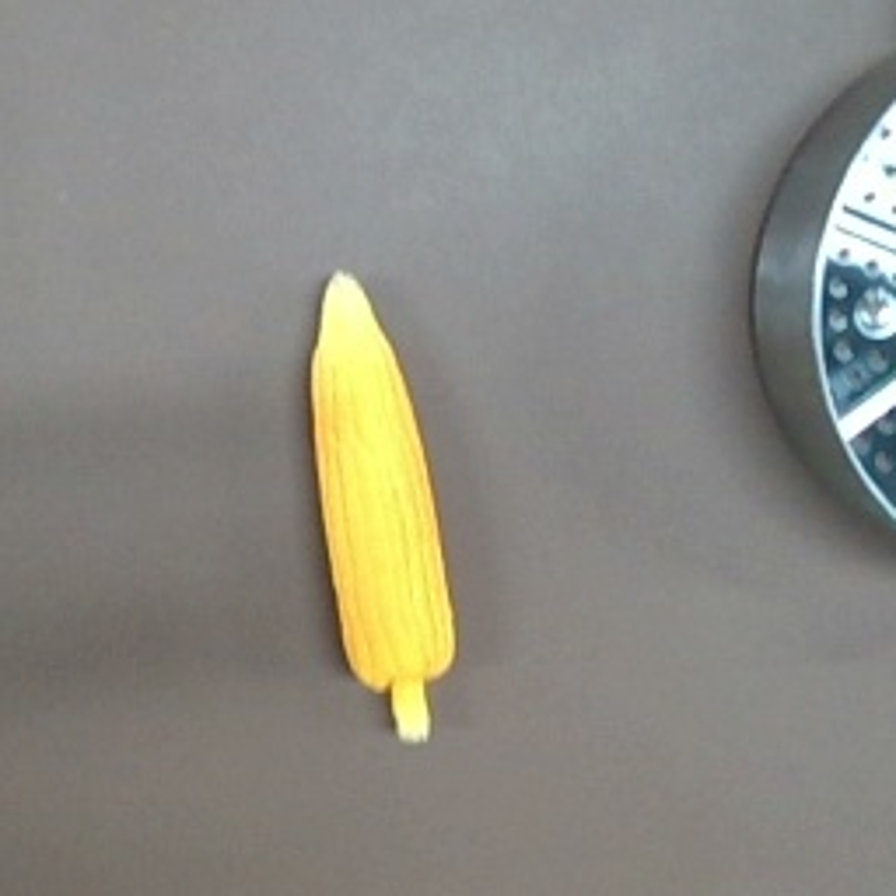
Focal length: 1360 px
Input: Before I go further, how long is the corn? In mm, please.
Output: approximately 209 mm
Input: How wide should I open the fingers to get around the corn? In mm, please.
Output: approximately 48 mm
